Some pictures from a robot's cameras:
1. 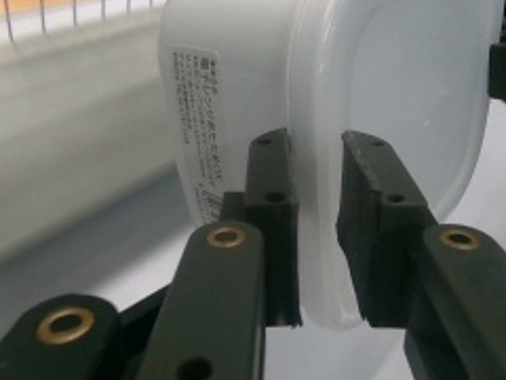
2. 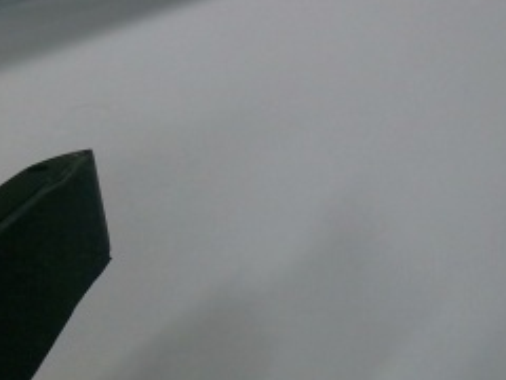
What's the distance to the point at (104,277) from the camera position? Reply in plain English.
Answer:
Relative to the camera, the point at (104,277) sits at a depth of 5.8 inches.
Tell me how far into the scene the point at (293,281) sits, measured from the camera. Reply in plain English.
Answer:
The estimated depth of the point at (293,281) from the camera is 5.9 inches.
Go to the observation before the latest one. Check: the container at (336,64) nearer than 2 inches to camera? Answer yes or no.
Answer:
no
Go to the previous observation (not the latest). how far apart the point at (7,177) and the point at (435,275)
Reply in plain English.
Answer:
The 3D distance between the point at (7,177) and the point at (435,275) comes to 10.6 inches.
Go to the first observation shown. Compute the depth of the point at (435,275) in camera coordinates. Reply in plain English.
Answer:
The camera depth at the point at (435,275) is 2.7 inches.
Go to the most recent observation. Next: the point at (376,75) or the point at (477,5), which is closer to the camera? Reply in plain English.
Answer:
For the point at (376,75) versus the point at (477,5), closer to the camera is the point at (376,75).
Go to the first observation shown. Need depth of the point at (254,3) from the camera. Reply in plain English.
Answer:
From where the picture was taken, the point at (254,3) is about 5.1 inches away.
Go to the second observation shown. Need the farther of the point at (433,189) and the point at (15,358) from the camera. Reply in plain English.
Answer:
When the point at (433,189) and the point at (15,358) are compared by camera distance, the farther is the point at (433,189).
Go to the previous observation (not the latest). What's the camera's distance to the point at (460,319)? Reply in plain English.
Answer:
By my estimate, the point at (460,319) is 2.3 inches from the camera.
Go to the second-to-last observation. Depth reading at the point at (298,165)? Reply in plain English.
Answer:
The point at (298,165) is at a depth of 4.7 inches.
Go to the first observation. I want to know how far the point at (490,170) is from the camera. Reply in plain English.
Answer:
The point at (490,170) lies at roughly 16.9 inches from the camera.
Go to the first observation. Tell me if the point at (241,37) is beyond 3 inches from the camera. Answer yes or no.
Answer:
yes
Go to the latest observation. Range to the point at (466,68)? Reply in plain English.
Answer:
By my estimate, the point at (466,68) is 8.9 inches from the camera.
